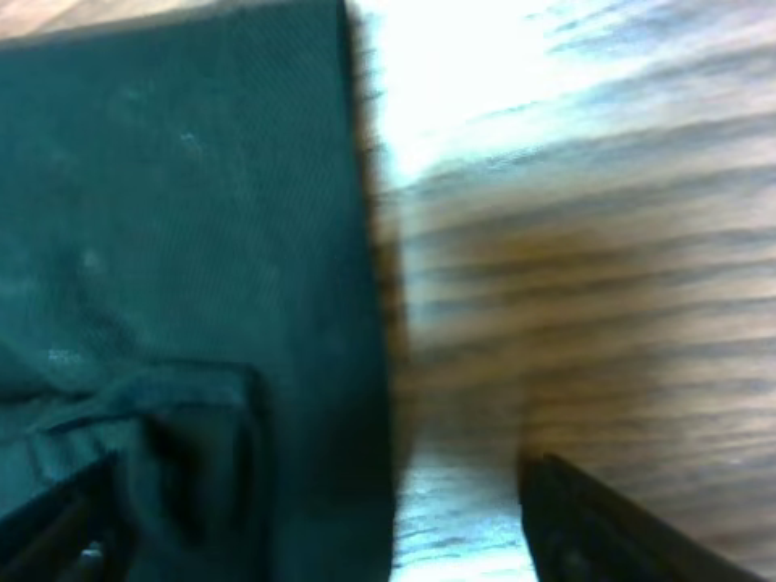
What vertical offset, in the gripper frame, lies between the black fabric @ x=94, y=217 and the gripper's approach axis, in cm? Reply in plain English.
4.1 centimeters up in the tool frame.
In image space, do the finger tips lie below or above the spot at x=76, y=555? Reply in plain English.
In the shot, the finger tips are above the spot at x=76, y=555.
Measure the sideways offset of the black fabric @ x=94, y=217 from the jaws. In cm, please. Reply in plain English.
Approximately 4.7 centimeters left.
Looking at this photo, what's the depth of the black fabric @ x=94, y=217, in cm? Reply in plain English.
Somewhere near 10.5 centimeters.
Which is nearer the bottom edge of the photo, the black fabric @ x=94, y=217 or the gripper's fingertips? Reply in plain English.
The gripper's fingertips are closer to the bottom edge than the black fabric @ x=94, y=217.
